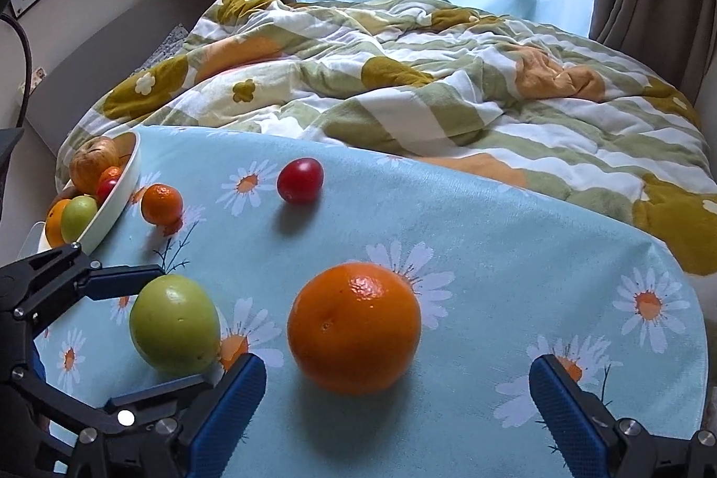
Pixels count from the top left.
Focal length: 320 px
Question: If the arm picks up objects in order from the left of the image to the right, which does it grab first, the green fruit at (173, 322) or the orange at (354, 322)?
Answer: the green fruit

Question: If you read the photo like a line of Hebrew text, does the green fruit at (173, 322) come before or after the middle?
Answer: after

